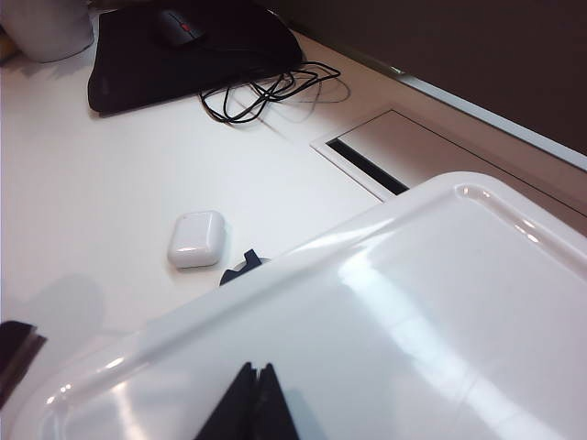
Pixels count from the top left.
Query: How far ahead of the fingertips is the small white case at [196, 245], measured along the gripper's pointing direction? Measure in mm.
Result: 215 millimeters
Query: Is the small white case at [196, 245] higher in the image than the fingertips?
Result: yes
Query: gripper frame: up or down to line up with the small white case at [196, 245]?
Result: down
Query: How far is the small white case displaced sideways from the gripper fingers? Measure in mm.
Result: left by 79 millimeters
